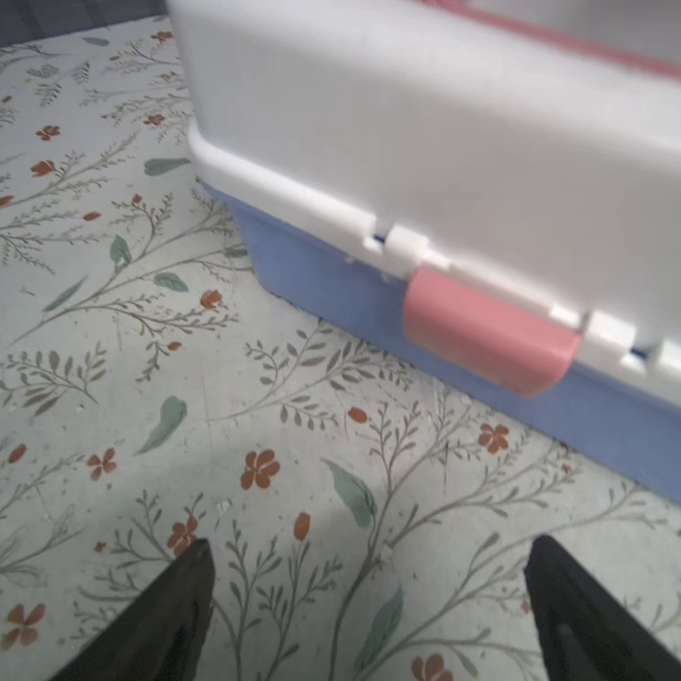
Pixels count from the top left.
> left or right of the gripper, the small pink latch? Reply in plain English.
That's right.
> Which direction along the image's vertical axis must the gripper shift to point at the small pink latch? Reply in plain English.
Go up to aim at the small pink latch.
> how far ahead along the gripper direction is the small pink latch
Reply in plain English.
35 mm.
